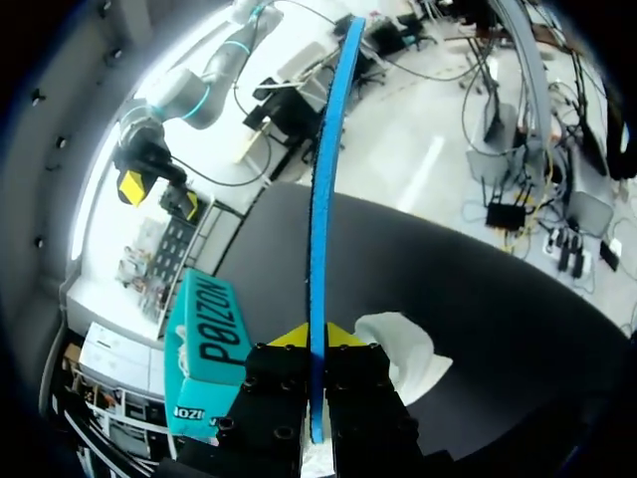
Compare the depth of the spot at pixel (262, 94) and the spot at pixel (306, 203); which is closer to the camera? the spot at pixel (306, 203)
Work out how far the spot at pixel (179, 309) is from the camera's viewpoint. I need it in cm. 56 centimetres
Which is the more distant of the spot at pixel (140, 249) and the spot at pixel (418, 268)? the spot at pixel (140, 249)
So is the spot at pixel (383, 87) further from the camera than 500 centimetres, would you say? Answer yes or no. no
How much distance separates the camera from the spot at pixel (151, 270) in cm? 213 centimetres
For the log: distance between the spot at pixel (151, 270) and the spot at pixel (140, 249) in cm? 35 centimetres
